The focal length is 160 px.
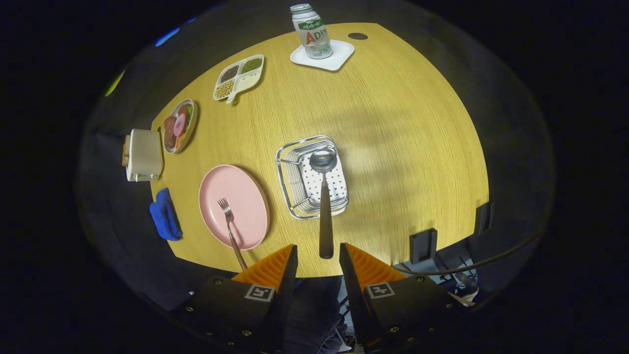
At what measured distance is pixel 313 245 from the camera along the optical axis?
284 mm

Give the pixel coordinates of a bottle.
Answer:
(311,30)

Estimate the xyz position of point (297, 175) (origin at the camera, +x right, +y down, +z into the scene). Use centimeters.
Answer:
(-3.7, -0.7, 27.2)

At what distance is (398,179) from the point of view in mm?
255

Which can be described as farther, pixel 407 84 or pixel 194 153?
pixel 194 153

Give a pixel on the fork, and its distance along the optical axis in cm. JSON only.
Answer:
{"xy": [230, 227], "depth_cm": 31.3}

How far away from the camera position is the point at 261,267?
0.305ft

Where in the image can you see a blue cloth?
[164, 215]

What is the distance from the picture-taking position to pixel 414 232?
0.252 m

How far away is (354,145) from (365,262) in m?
0.218

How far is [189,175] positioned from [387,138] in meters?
0.502

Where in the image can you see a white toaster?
(143, 155)

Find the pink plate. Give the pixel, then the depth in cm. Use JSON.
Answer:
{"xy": [245, 191], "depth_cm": 29.9}

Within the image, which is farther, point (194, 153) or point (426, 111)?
point (194, 153)

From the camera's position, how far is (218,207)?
316mm

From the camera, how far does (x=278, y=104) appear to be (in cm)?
28.4

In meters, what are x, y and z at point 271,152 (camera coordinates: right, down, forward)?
(-0.090, -0.059, 0.291)

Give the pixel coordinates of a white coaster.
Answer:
[339,56]

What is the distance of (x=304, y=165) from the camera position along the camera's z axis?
10.81 inches

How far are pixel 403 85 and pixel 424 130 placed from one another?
0.385 ft

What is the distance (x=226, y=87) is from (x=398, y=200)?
1.646 feet

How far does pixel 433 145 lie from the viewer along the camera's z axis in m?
0.237
